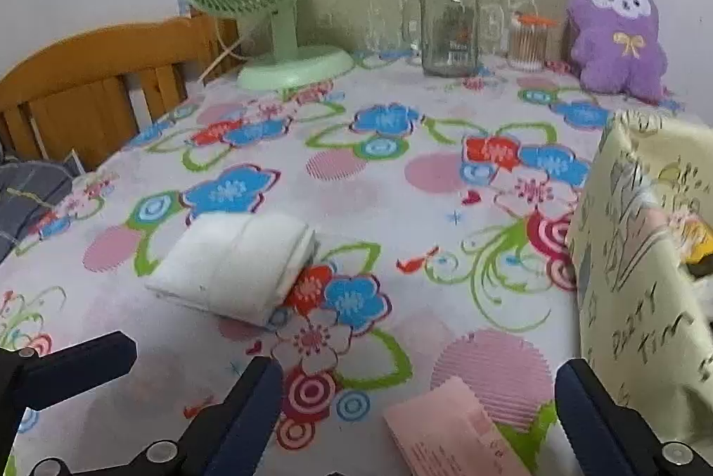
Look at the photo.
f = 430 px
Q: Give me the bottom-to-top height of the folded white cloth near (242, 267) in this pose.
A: 2.6cm
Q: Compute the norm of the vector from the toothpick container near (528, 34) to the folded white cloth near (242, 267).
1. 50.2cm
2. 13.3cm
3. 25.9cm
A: 1
